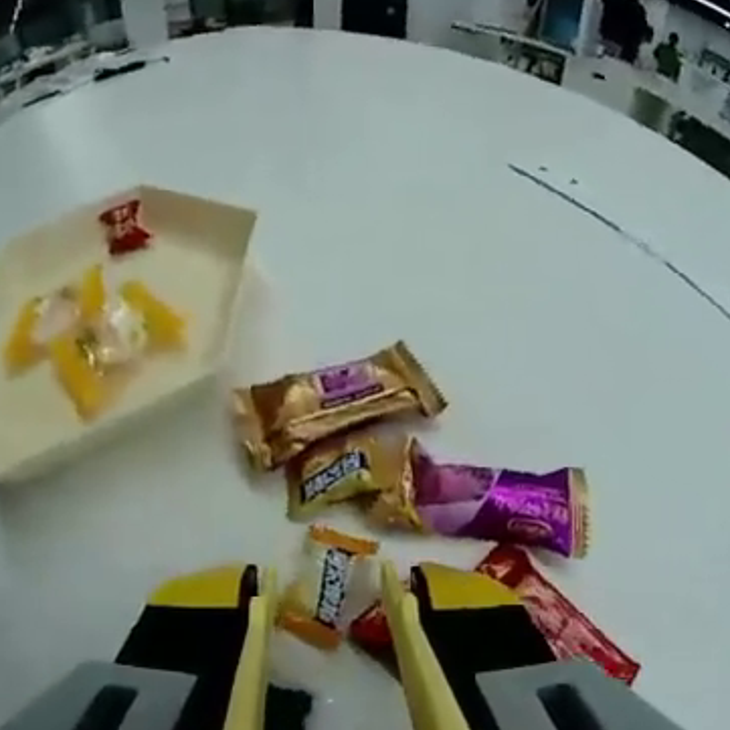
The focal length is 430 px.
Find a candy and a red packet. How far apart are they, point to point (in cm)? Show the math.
Candy: pixel (290, 411), depth ≈ 16.6 cm
Red packet: pixel (124, 229), depth ≈ 25.3 cm
Difference in the image plane ≈ 17.1 cm
Depth difference = 25.3 - 16.6 = 8.7 cm
Total distance = √(difference in the image plane² + depth difference²) = √(17.1² + 8.7²) = 19.2 cm
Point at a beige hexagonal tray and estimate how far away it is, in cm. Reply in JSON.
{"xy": [19, 425], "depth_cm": 17.5}
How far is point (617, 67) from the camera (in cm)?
133.0
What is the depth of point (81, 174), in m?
0.369
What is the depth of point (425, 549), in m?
0.151
